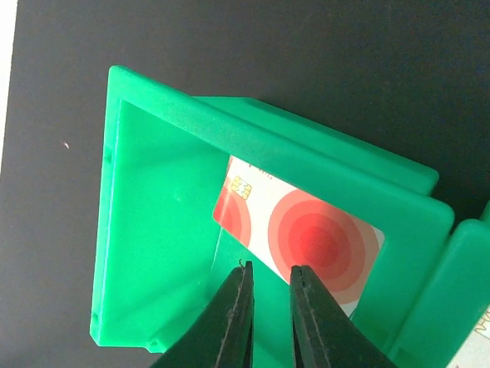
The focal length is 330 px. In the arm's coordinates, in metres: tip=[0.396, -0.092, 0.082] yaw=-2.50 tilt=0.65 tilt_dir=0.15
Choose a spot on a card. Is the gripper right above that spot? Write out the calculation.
Card: at (285, 226)
Going straight down, the gripper lands at: (340, 230)
Offset right in the image: about -0.027 m
Offset up in the image: about -0.003 m
Image right, in the arm's axes = (cos(yaw), sin(yaw)) = (cos(-2.50), sin(-2.50)) = (-0.801, -0.598)
Image up, in the arm's axes = (-sin(yaw), cos(yaw)) = (0.598, -0.801)
Move = offset right * image right + offset up * image up = -0.027 * (-0.801, -0.598) + (-0.003) * (0.598, -0.801) = (0.020, 0.019) m
Target = tip + move = (0.396, -0.092) + (0.020, 0.019) = (0.416, -0.073) m
Distance to move = sqrt(0.020^2 + 0.019^2) = 0.028 m
Lined up (within 0.02 m)? 0.028 >= 0.02, so no
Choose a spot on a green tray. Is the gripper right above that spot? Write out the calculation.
Green tray: at (165, 256)
Going straight down, the gripper lands at: (340, 230)
Offset right in the image: about -0.090 m
Offset up in the image: about -0.025 m
Image right, in the arm's axes = (cos(yaw), sin(yaw)) = (cos(-2.50), sin(-2.50)) = (-0.801, -0.598)
Image up, in the arm's axes = (-sin(yaw), cos(yaw)) = (0.598, -0.801)
Move = offset right * image right + offset up * image up = -0.090 * (-0.801, -0.598) + (-0.025) * (0.598, -0.801) = (0.057, 0.074) m
Target = tip + move = (0.396, -0.092) + (0.057, 0.074) = (0.453, -0.018) m
Distance to move = sqrt(0.057^2 + 0.074^2) = 0.093 m
Lined up (within 0.02 m)? 0.093 >= 0.02, so no
